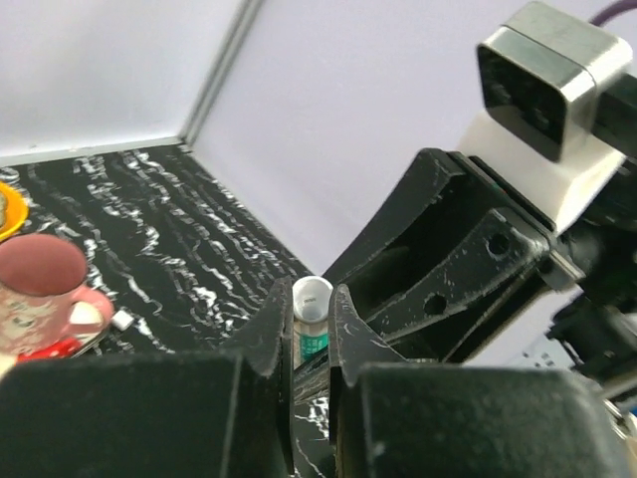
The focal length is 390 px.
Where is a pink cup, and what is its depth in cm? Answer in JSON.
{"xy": [40, 289], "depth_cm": 39.0}
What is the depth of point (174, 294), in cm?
62.0
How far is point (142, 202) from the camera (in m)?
0.72
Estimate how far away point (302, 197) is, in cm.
90.0
